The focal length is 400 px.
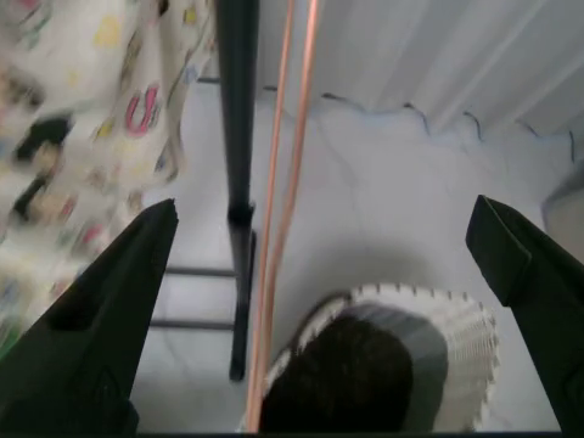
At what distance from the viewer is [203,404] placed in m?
0.989

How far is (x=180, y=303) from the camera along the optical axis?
105.4 cm

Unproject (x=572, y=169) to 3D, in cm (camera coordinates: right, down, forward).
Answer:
(96.1, -16.9, 134.4)

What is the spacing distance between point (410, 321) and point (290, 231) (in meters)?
0.440

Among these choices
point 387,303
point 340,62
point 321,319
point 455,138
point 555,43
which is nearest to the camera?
point 321,319

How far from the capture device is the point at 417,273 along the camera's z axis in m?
1.167

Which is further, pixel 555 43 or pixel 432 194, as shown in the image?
pixel 432 194

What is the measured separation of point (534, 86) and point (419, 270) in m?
0.597

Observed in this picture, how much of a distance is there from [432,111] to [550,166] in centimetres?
47.1

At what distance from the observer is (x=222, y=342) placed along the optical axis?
1.038 metres

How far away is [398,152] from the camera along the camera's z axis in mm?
1273

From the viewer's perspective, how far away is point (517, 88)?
110.3cm

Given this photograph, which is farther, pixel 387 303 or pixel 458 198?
pixel 458 198

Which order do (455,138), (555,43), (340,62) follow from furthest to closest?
(455,138)
(340,62)
(555,43)

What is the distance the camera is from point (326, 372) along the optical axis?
102.0 cm

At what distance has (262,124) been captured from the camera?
1.240 meters

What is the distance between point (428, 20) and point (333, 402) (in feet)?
3.162

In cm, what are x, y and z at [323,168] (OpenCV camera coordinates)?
(9.4, -15.5, 122.5)

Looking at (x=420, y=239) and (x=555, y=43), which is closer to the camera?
(x=555, y=43)

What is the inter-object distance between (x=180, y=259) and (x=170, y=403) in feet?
1.192

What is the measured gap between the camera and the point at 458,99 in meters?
1.149

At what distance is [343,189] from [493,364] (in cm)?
66.5

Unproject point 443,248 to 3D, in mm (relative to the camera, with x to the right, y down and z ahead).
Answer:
(459, 91, 1200)
